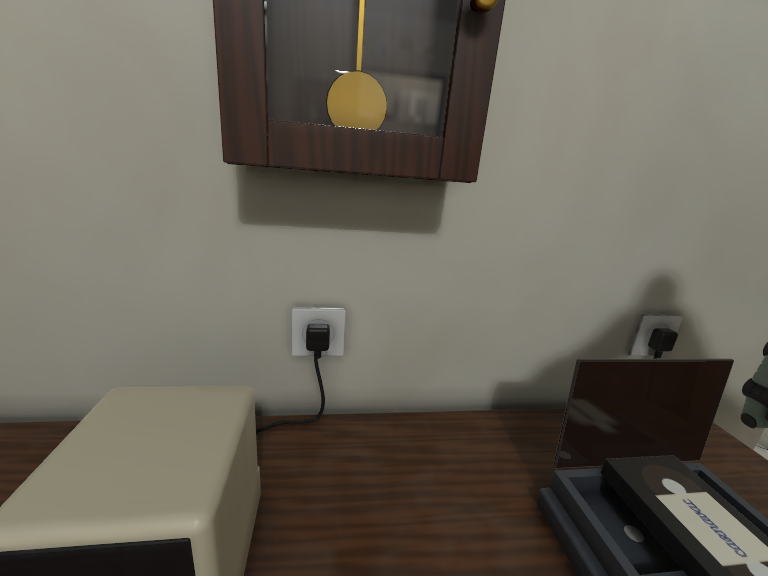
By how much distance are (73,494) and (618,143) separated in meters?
0.74

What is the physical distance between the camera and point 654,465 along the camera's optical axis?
17.88 inches

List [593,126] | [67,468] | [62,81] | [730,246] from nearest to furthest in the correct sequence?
[67,468] < [62,81] < [593,126] < [730,246]

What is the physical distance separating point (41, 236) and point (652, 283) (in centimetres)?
94.7

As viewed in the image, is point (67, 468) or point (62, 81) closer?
point (67, 468)

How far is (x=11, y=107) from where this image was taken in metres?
0.43

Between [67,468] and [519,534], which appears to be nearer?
[67,468]

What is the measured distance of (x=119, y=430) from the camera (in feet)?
1.06

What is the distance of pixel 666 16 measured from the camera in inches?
19.33

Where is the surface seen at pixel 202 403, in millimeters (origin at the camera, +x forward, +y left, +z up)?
(366, 185, -118)

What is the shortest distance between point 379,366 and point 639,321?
1.584 feet

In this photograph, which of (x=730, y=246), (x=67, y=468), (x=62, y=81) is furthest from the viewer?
(x=730, y=246)

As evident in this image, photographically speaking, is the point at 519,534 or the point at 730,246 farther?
the point at 730,246

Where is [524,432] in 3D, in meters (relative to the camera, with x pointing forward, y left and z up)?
(0.614, -0.240, -0.247)

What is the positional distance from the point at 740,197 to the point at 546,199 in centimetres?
34.9

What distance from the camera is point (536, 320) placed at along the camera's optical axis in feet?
2.07

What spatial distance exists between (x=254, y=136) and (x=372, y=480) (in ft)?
1.50

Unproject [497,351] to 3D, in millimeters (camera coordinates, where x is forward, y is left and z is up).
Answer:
(642, -203, -113)

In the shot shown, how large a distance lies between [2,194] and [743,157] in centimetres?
107.3

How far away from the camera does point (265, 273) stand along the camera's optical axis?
0.54 meters

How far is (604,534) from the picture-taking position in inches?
15.25

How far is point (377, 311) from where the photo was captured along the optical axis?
583 millimetres

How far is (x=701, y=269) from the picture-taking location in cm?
64.2
